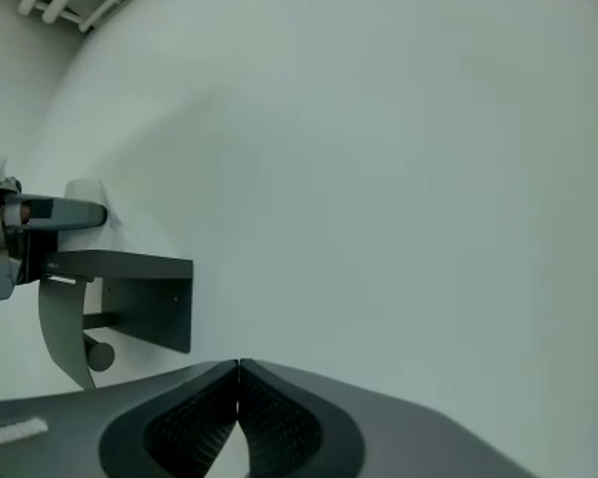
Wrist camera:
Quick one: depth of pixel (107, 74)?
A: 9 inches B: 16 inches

B

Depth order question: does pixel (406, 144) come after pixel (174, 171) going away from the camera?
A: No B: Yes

A

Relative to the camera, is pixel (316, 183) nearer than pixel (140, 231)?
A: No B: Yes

B

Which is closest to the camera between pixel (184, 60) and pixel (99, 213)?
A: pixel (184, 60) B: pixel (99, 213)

B

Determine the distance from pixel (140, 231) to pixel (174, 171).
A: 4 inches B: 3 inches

A

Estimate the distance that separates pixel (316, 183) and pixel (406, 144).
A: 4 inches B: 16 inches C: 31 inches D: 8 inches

A

